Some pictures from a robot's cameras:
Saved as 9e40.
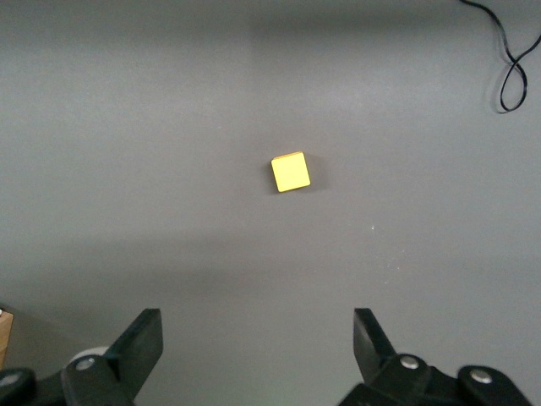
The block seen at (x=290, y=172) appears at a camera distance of 19.6 in.
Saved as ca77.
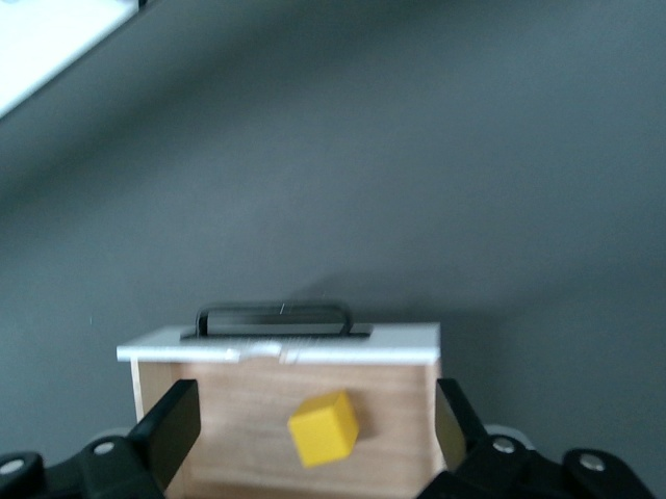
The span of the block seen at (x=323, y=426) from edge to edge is 2.7 in.
